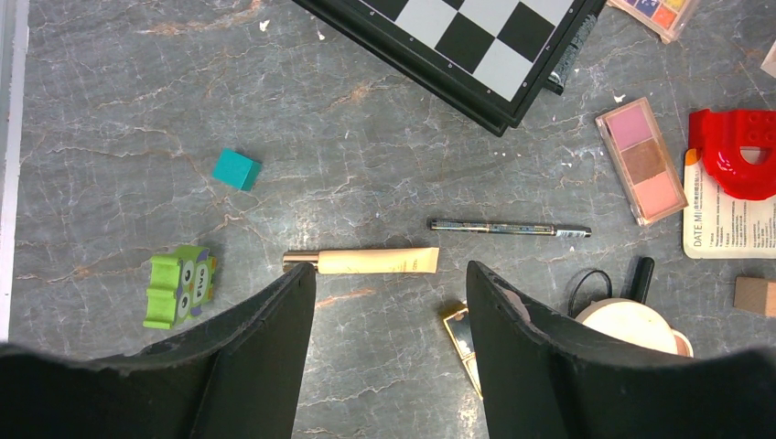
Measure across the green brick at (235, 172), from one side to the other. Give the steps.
True size ≈ 2.5 cm
Edges: (229, 185), (243, 156)
Size in the image = √((243 − 229)² + (185 − 156)²) = 32 px
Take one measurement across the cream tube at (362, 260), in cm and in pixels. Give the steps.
True size ≈ 12.6 cm
Edges: (283, 261), (436, 260)
Size in the image = √((436 − 283)² + (261 − 260)²) = 153 px
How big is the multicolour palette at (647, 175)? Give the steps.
True size ≈ 10.5 cm
Edges: (620, 107), (664, 217)
Size in the image = √((664 − 620)² + (217 − 107)²) = 118 px
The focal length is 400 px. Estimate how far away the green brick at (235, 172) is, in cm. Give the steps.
Depth = focal length × true size ÷ size in the image = 400 × 2.5 ÷ 32 = 31.2 cm
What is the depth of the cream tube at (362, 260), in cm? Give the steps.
Depth = focal length × true size ÷ size in the image = 400 × 12.6 ÷ 153 = 32.9 cm
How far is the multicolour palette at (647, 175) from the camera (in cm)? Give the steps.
Depth = focal length × true size ÷ size in the image = 400 × 10.5 ÷ 118 = 35.6 cm
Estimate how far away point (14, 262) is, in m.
0.314
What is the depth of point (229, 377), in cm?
7.0
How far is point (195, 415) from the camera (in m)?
0.059
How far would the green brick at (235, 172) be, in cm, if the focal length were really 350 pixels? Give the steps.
Depth = focal length × true size ÷ size in the image = 350 × 2.5 ÷ 32 = 27.3 cm
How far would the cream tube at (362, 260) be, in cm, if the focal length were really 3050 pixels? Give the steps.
Depth = focal length × true size ÷ size in the image = 3050 × 12.6 ÷ 153 = 251.2 cm
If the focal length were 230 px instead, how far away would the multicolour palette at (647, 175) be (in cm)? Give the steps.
Depth = focal length × true size ÷ size in the image = 230 × 10.5 ÷ 118 = 20.5 cm
